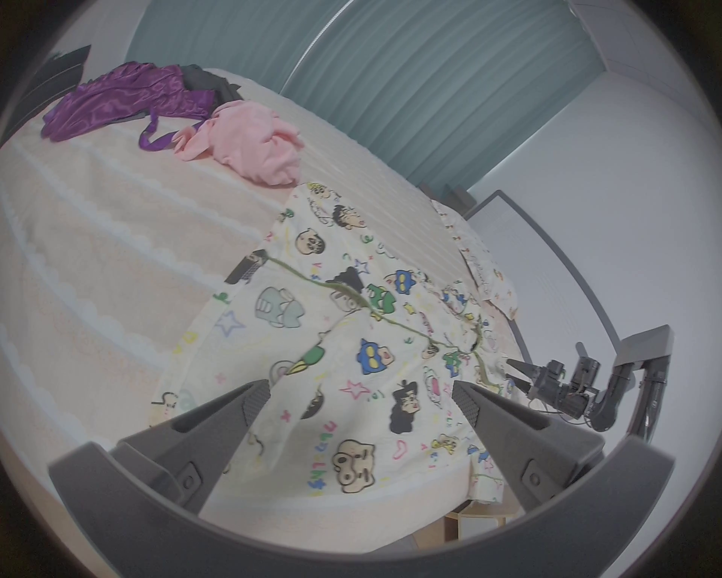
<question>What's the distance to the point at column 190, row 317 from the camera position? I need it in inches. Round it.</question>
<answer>5 in</answer>
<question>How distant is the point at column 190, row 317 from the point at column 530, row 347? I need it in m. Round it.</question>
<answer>1.17 m</answer>
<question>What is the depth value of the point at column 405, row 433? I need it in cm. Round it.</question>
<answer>17 cm</answer>
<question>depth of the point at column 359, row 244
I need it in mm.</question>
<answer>305 mm</answer>
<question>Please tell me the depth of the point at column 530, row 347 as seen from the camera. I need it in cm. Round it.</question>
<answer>73 cm</answer>
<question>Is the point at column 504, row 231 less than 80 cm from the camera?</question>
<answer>No</answer>
